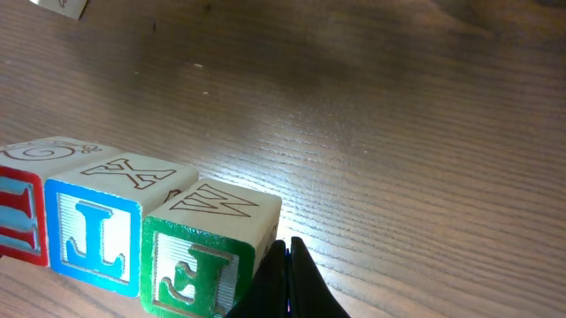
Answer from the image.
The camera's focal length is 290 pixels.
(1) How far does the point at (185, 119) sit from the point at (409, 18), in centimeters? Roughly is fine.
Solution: 15 cm
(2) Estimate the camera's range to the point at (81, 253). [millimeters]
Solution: 95 mm
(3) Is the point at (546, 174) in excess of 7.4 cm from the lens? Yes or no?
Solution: yes
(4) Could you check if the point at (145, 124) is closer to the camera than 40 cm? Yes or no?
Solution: yes
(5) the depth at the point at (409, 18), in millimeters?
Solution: 158 mm
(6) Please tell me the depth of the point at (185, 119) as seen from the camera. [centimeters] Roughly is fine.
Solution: 19 cm
